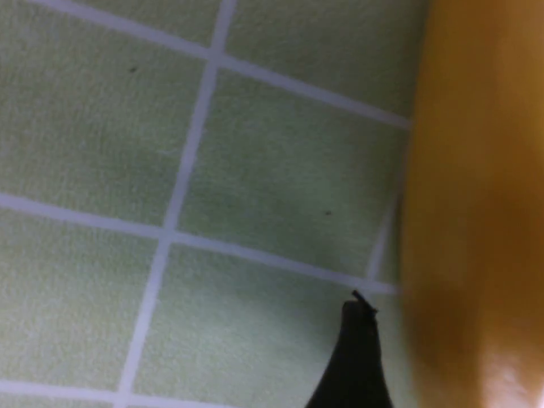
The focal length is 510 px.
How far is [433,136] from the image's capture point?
0.108 meters

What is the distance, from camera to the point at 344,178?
0.391 feet

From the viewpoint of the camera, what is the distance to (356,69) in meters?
0.114

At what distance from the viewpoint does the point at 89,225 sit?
0.356ft

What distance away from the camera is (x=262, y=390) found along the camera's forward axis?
0.413ft

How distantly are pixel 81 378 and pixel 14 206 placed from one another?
4.0 cm

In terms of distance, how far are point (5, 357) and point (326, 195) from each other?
0.076 meters

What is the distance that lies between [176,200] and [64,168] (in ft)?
0.073

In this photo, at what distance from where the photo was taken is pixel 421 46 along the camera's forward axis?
0.116 meters

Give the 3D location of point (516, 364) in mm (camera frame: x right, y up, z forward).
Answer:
(51, -33, 103)

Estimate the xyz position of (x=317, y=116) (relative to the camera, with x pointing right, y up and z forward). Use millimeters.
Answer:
(10, 20, 115)

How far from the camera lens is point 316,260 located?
12.2 centimetres

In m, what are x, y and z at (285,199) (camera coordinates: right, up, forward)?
(0.003, 0.001, 0.117)

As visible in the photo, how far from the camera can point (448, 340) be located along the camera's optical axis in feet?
0.355

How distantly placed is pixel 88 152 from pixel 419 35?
76 mm

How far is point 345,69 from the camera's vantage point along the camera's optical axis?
0.114 meters

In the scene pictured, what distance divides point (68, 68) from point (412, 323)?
0.090 metres

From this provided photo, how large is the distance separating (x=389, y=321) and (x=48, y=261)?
0.230ft
